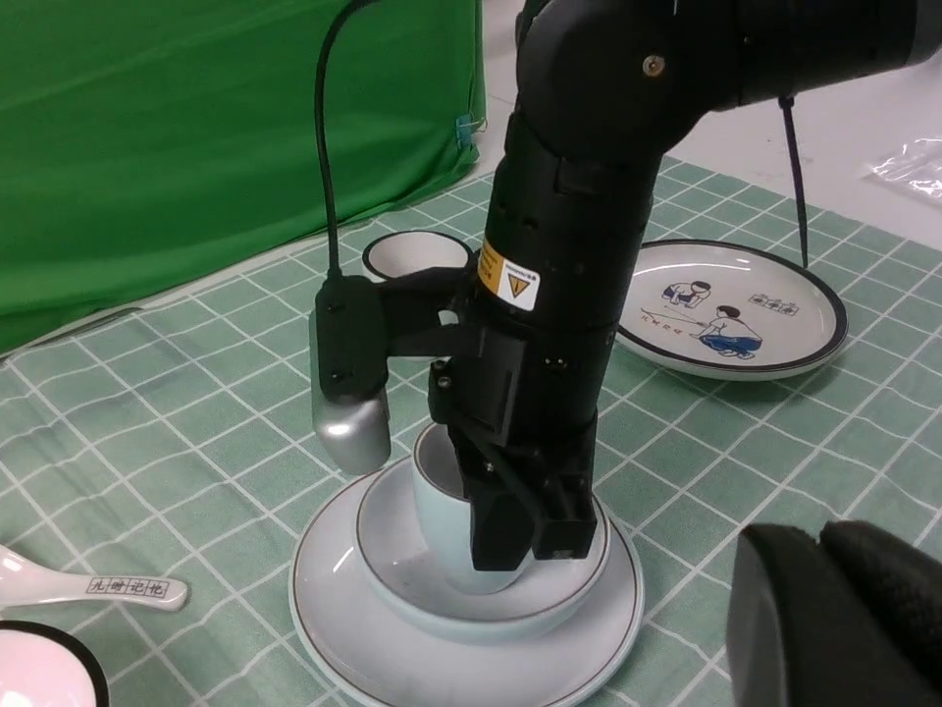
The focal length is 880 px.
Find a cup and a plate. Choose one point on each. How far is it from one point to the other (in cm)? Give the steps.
Cup: at (409, 251), depth: about 63.0 cm
Plate: at (732, 317), depth: about 69.0 cm
Offset in the image plane: about 25.1 cm
Depth offset = 69.0 - 63.0 = 6.0 cm
Total distance = sqrt(offset in the image plane^2 + depth offset^2) = sqrt(25.1^2 + 6.0^2) = 25.8 cm
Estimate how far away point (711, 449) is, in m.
0.57
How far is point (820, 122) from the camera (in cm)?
105.5
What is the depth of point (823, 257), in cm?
78.5
